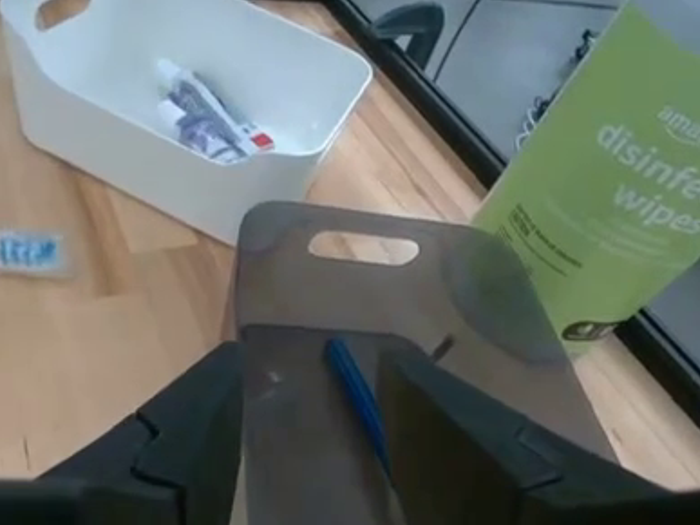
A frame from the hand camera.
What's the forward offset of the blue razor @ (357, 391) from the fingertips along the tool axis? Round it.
Around 15 centimeters.

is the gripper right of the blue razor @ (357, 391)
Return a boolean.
False

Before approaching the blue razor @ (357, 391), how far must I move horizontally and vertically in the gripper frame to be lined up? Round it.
Right by 3 centimeters and down by 11 centimeters.

